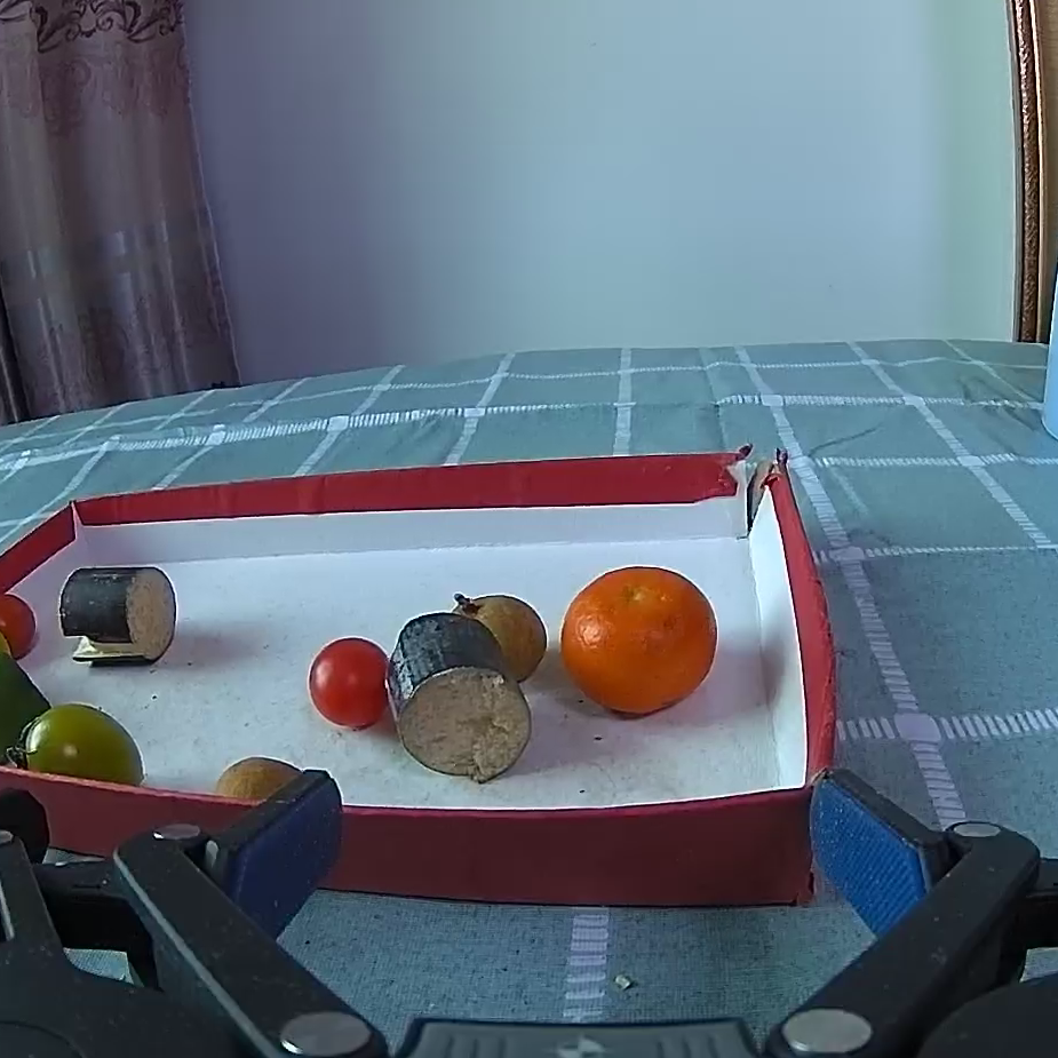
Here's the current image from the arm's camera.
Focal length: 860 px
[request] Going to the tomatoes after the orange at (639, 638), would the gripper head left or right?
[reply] Left.
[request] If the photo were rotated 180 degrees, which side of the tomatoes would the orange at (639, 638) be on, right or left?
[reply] Left.
